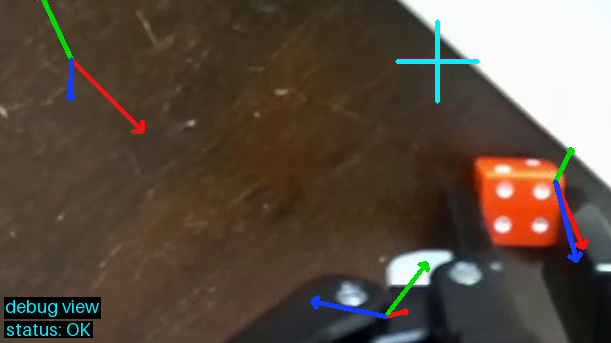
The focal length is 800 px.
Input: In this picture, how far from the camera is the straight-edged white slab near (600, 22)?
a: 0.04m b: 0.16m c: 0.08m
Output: b: 0.16m
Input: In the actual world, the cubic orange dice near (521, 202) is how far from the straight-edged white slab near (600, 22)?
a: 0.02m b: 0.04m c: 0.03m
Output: b: 0.04m
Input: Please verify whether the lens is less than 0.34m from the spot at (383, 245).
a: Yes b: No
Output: a: Yes
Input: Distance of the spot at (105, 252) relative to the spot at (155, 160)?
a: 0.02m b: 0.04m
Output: a: 0.02m
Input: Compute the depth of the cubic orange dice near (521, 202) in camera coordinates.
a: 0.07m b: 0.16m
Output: b: 0.16m
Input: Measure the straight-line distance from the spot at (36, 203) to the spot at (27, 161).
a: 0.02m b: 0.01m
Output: b: 0.01m
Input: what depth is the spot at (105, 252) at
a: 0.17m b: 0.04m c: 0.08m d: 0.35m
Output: a: 0.17m
